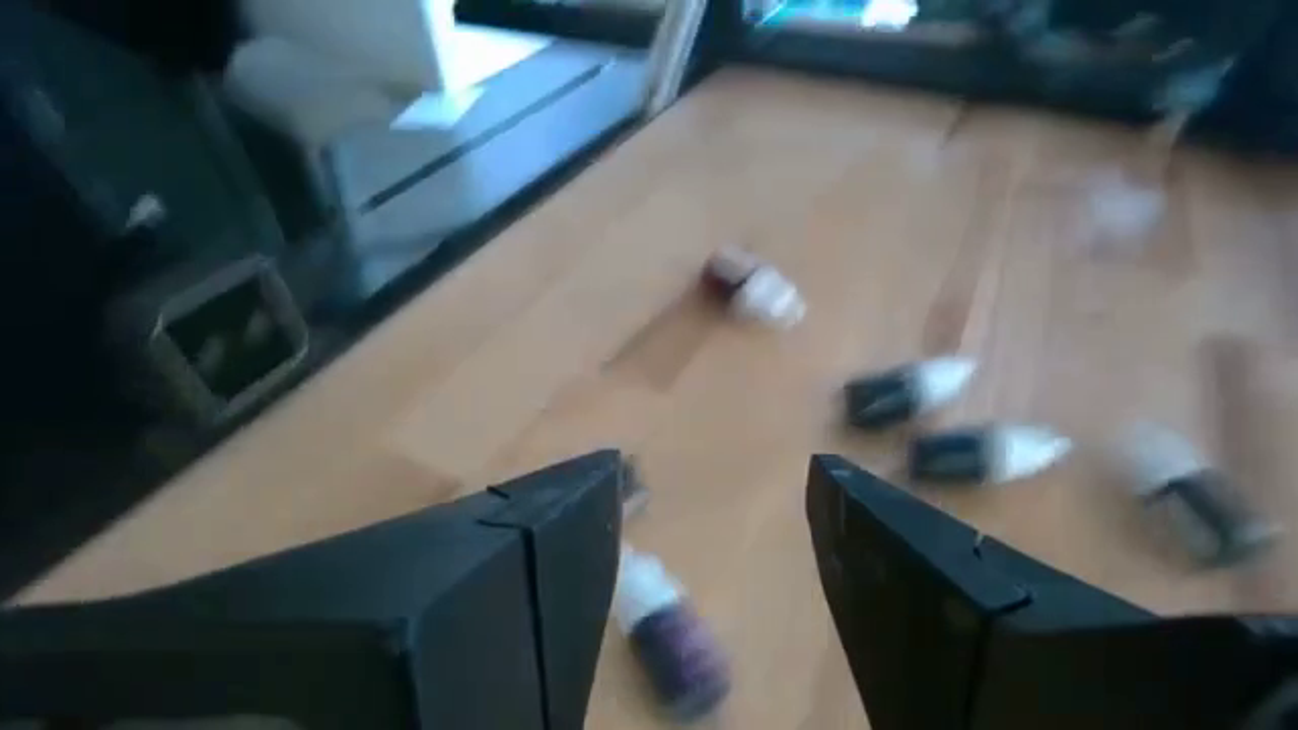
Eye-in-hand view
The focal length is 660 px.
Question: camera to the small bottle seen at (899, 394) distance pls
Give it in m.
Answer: It's about 0.228 m away.

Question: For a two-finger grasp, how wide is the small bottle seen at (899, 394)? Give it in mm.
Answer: Probably around 18 mm.

